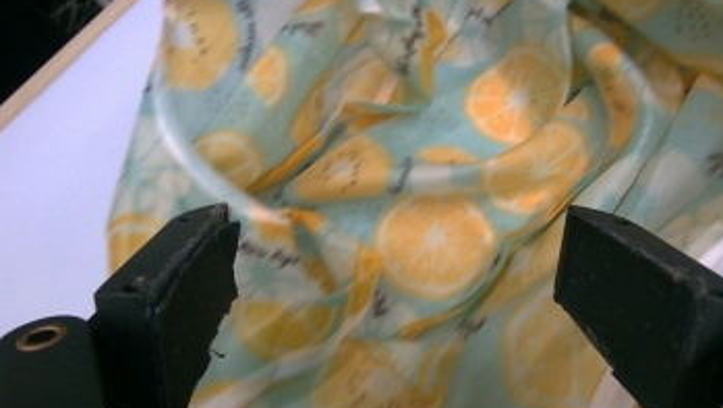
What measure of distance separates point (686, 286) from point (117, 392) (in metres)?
0.085

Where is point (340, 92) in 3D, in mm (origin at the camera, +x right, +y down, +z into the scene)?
(-9, -50, 202)

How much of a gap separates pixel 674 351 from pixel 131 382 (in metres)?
0.081

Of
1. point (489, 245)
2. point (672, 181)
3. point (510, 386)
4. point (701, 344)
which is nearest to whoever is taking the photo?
point (701, 344)

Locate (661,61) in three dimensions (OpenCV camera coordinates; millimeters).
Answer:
(124, -59, 185)

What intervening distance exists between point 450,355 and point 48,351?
0.119 m

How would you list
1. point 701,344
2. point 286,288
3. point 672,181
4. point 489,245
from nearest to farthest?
point 701,344
point 286,288
point 672,181
point 489,245

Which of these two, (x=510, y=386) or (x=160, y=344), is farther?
(x=510, y=386)

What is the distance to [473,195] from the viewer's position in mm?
195

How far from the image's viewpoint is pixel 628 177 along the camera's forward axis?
0.157 metres

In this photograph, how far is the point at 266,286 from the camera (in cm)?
14.0

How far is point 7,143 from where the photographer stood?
316mm

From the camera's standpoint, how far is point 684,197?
0.154 metres

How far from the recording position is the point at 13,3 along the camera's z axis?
111.4cm

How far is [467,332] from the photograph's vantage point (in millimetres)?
151

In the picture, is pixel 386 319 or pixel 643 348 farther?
pixel 386 319

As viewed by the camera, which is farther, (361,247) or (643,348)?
(361,247)

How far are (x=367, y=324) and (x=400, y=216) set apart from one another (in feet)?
0.160

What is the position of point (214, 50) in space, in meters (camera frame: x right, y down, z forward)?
(-0.061, -0.064, 0.187)

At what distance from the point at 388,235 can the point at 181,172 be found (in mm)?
90

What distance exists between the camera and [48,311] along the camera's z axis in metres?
0.243

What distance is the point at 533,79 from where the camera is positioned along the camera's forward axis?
0.213 m

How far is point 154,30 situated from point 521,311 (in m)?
0.326
